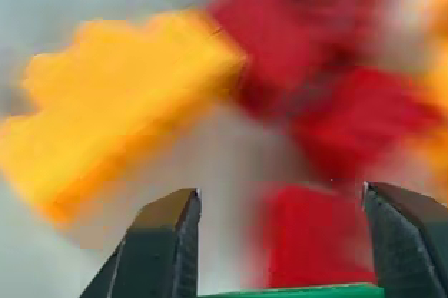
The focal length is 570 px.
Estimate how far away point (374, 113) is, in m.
0.15
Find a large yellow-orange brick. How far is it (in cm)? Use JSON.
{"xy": [115, 93], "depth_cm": 14.0}
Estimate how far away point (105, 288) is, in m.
0.07
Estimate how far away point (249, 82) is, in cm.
15.7
